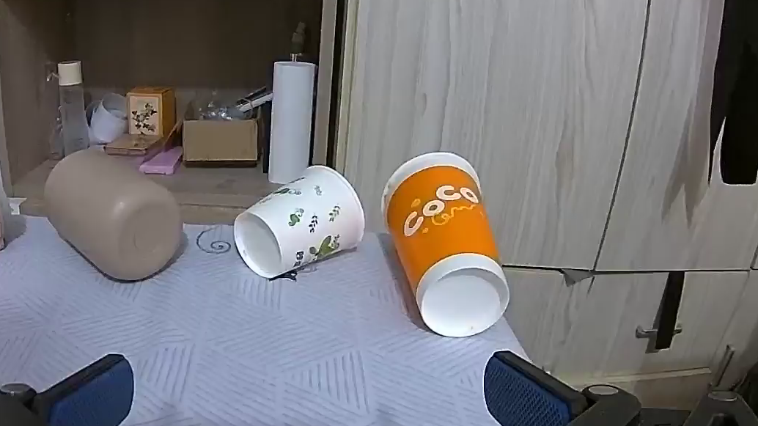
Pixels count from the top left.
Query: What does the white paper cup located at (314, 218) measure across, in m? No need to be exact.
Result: 0.06 m.
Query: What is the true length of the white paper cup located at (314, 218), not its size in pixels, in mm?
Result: 99 mm.
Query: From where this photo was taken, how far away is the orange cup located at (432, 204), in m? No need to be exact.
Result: 0.38 m.
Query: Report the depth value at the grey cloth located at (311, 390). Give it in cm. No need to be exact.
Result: 29 cm.
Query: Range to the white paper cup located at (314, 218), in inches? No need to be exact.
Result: 16 in.
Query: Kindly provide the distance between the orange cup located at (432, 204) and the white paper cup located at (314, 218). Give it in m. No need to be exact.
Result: 0.09 m.
